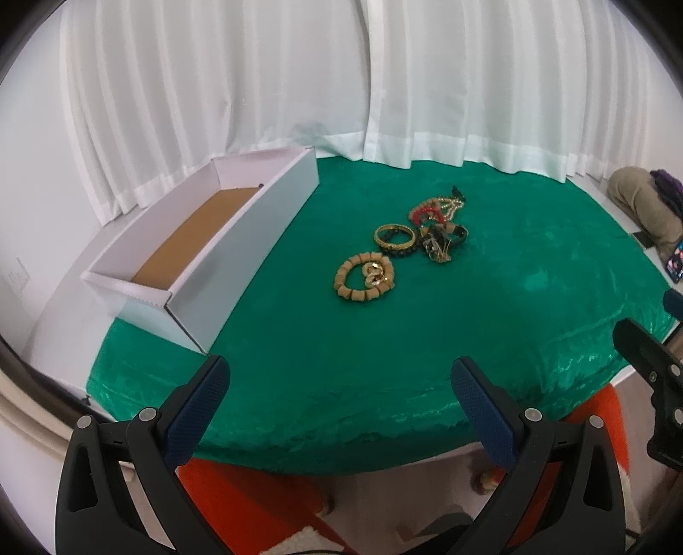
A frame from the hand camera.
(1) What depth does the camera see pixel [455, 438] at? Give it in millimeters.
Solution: 233 mm
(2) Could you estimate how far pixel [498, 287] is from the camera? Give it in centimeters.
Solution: 33.5 cm
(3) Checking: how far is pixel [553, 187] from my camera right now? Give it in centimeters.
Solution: 57.0 cm
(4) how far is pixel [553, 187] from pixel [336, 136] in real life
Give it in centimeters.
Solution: 68.9 cm
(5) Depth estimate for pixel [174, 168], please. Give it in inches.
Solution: 28.3 in
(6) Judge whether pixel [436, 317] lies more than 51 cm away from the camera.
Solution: no
